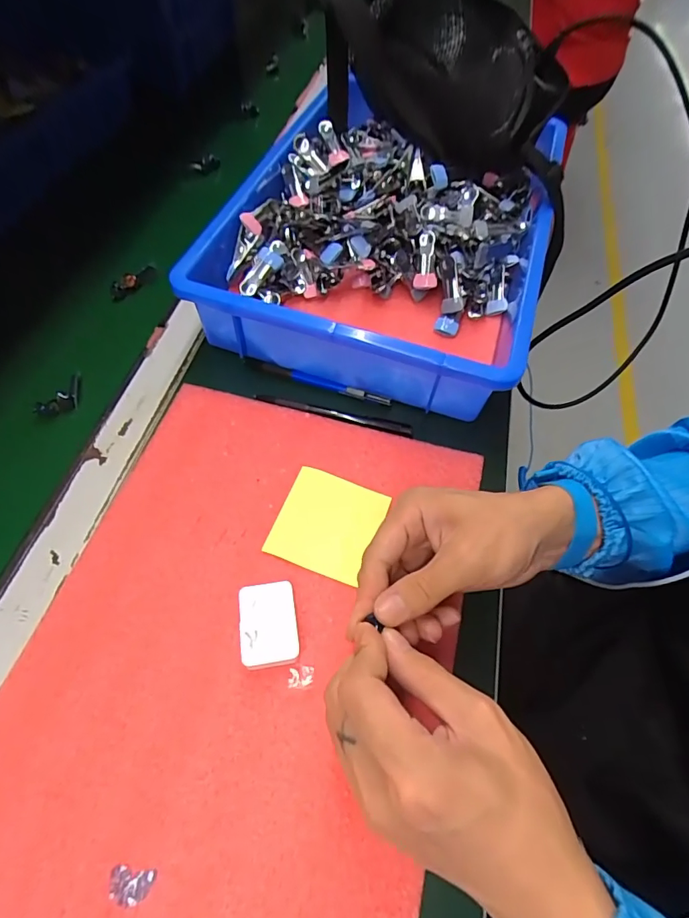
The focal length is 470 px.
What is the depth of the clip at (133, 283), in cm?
48.7
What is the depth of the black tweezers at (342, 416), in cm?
41.0
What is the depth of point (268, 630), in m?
0.292
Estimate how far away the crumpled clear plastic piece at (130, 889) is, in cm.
23.8
